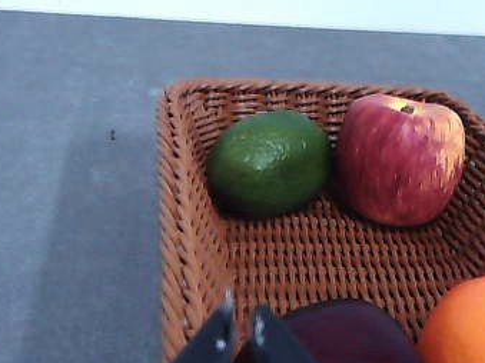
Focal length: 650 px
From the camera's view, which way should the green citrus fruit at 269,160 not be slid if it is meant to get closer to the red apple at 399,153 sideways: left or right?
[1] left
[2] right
1
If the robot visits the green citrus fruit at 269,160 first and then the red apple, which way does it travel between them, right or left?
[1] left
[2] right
2
